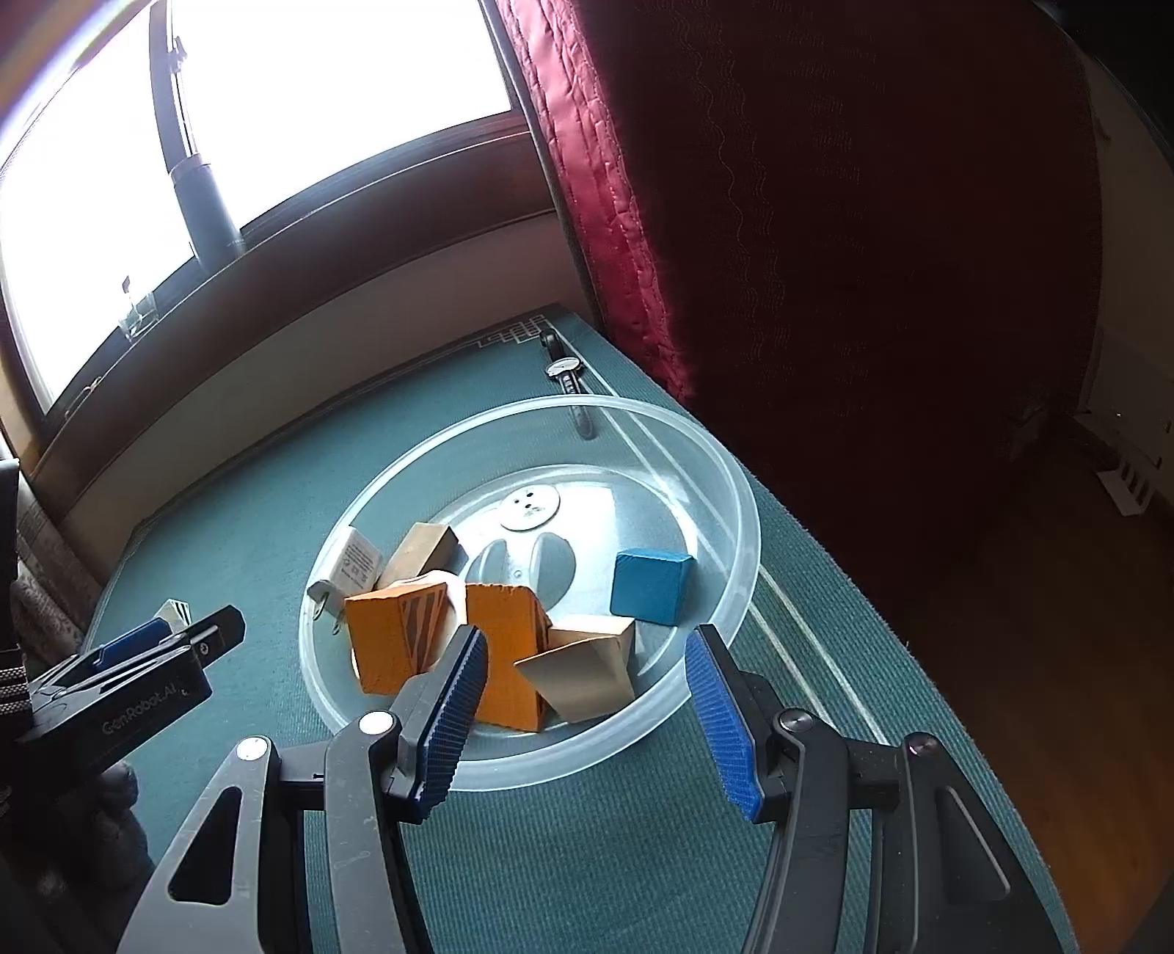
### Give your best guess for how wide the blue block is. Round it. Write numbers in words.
three centimetres

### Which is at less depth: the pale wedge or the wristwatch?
the pale wedge

